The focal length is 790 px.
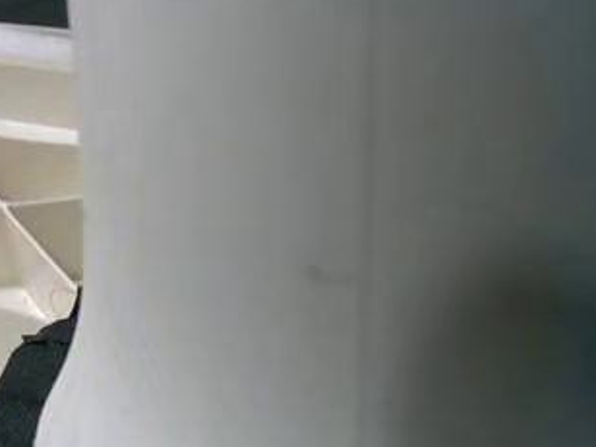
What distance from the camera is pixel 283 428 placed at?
2.26 inches

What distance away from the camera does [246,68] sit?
54 millimetres

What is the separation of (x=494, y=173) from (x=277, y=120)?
0.015 meters

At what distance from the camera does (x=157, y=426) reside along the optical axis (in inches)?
2.42

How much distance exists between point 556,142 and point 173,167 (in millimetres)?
27

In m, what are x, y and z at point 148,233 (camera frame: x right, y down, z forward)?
(-0.012, 0.001, 0.061)

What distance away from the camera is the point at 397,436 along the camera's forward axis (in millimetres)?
56

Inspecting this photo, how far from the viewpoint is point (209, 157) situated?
56 mm

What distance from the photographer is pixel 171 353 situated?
61mm

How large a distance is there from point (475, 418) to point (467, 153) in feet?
0.064

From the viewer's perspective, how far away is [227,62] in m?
0.054

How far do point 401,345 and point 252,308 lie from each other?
11 mm

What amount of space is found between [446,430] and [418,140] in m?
0.021

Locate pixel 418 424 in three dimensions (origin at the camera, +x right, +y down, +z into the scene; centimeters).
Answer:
(0.9, 1.4, 5.7)

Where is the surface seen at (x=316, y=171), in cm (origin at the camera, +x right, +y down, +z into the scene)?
(0.1, -0.4, 5.3)

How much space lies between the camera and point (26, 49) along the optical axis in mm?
427

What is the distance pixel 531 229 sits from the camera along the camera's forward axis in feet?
0.182

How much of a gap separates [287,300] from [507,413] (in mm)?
18
